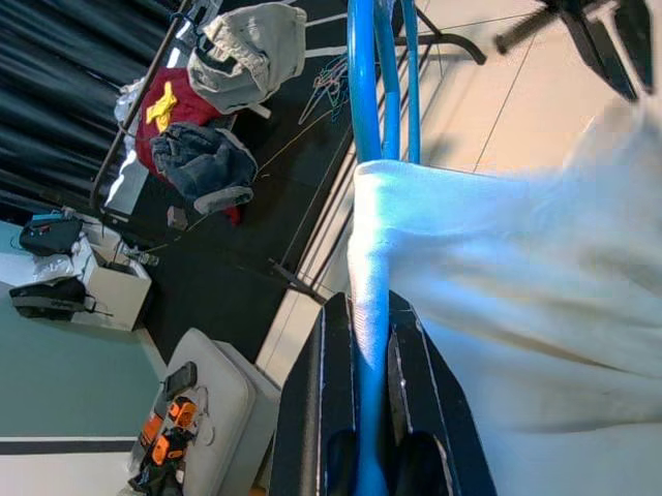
Operator: Which one's further back, the spot at (198, 143) or the spot at (437, 421)?
Robot: the spot at (198, 143)
Operator: Could you estimate how far the spot at (211, 411) is from the camera?
Robot: 1089 millimetres
Operator: From this vantage point, how far off is the spot at (431, 369)?
Robot: 75 millimetres
Operator: The spot at (172, 126) farther than the spot at (311, 363) by?
Robot: 926 millimetres
Operator: Along the viewing direction, how far away is the spot at (433, 443)?
Robot: 64 millimetres
